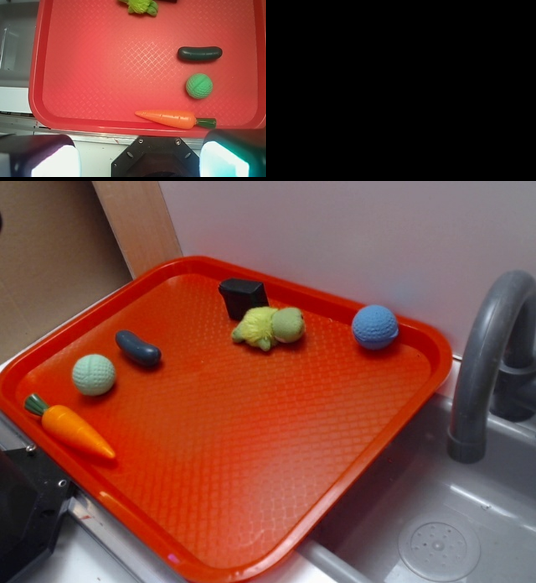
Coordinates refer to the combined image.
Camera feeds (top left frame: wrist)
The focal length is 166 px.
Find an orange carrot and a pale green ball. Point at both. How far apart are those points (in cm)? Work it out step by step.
Orange carrot: at (168, 118), depth ≈ 26.6 cm
Pale green ball: at (200, 86), depth ≈ 25.2 cm
Offset in the image plane ≈ 6.9 cm
Depth offset = 26.6 - 25.2 = 1.4 cm
Total distance = √(offset in the image plane² + depth offset²) = √(6.9² + 1.4²) = 7.0 cm
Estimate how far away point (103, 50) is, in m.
0.30
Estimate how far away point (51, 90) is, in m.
0.30
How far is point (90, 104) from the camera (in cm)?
29.1
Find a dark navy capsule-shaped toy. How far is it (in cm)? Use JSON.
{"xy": [200, 53], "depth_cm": 27.2}
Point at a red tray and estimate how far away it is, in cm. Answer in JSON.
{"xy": [107, 77], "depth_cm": 29.5}
